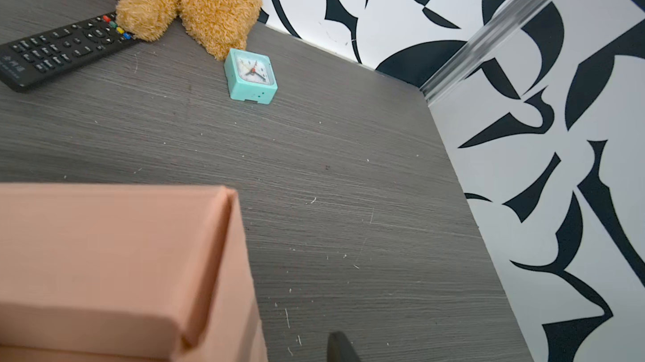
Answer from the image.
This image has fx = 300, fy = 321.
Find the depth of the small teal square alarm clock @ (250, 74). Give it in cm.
Roughly 39.2 centimeters.
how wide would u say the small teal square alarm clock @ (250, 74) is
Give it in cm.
The small teal square alarm clock @ (250, 74): about 6.7 centimeters.
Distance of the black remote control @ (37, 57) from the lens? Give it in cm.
Approximately 28.0 centimeters.
